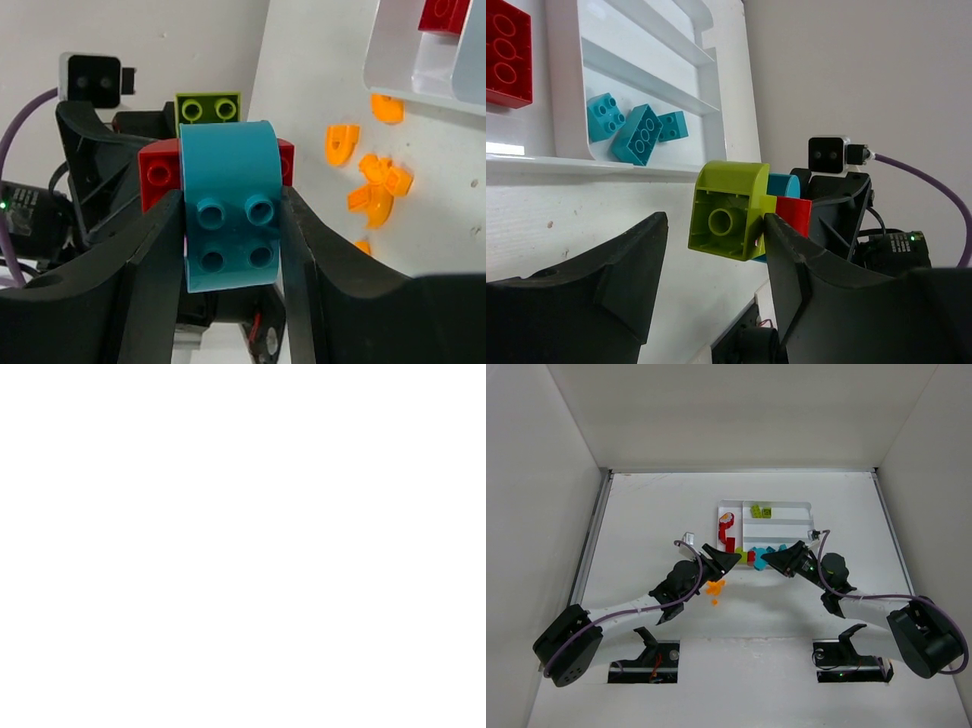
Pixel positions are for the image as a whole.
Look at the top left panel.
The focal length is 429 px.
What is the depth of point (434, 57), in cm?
29.4
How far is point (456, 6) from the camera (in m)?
0.246
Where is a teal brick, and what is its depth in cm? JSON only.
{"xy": [231, 165], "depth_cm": 13.8}
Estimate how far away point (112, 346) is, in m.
0.066
